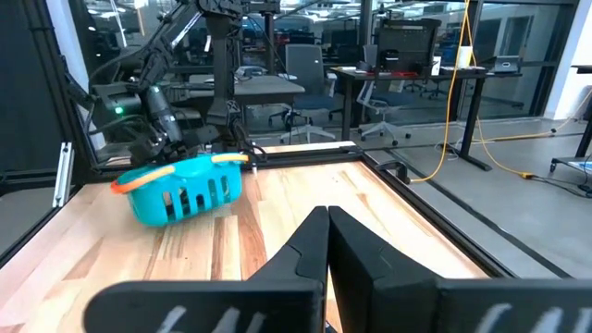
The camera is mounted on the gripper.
### The basket at pixel 176,191: how long (mm)? No need to be exact. Reply in plain English.
It comes to about 194 millimeters.

### check: width of the basket at pixel 176,191 < 180 millimeters? Yes or no?
yes

### Can you tell how far the basket at pixel 176,191 is from the camera (mm)? No need to be exact. Reply in plain English.
That's 507 millimeters.

